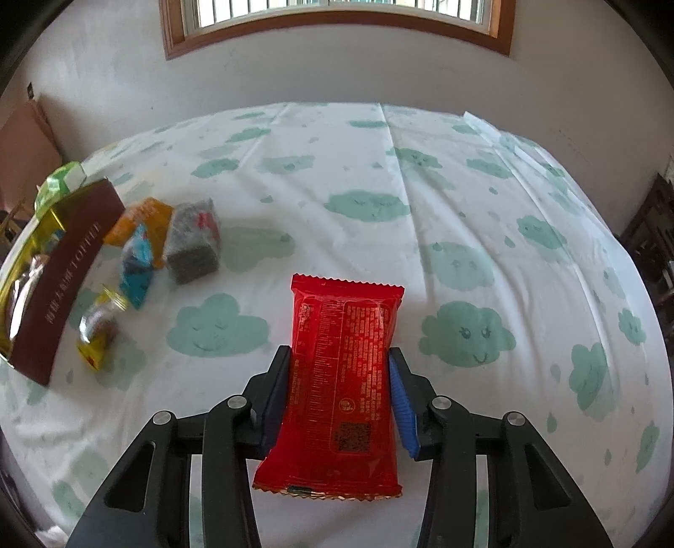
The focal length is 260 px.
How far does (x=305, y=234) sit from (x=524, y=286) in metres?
0.176

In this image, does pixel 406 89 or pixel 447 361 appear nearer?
pixel 447 361

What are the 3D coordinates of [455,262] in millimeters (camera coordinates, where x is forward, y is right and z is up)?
(177, 86, 17)

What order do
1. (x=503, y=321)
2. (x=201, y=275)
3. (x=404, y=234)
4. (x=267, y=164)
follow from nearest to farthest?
(x=503, y=321) < (x=201, y=275) < (x=404, y=234) < (x=267, y=164)

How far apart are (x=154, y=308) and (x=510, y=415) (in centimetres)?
21.1

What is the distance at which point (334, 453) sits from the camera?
0.089 metres

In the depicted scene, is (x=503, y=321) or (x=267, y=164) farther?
(x=267, y=164)

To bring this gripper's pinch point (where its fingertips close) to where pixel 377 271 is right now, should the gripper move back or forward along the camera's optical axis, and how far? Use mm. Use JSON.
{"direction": "forward", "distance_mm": 42}

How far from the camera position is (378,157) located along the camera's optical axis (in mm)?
268

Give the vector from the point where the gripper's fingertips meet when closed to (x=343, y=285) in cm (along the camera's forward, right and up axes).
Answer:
(0.8, 0.2, 3.7)

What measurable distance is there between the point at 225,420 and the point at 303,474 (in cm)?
4.4

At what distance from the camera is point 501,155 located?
0.993 feet

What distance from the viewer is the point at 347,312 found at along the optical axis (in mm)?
127

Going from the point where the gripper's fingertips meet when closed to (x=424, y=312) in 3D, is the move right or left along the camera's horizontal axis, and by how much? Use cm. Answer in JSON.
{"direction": "right", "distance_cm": 5.2}

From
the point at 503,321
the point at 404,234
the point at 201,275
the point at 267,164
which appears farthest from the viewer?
the point at 267,164

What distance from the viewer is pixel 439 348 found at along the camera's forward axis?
5.48 inches

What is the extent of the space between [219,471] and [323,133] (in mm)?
364

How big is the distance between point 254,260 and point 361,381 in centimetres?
11.5

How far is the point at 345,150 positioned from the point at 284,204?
0.396 feet

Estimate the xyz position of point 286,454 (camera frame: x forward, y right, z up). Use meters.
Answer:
(0.088, -0.021, -0.068)

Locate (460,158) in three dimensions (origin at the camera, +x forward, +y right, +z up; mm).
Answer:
(280, 158, 164)

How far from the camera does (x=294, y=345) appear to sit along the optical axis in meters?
0.117

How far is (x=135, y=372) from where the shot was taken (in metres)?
0.125

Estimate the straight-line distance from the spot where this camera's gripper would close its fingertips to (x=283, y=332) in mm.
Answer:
38

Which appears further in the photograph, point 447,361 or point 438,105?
point 438,105

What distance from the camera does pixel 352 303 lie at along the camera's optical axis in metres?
0.131

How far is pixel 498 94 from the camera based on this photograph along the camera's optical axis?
724mm
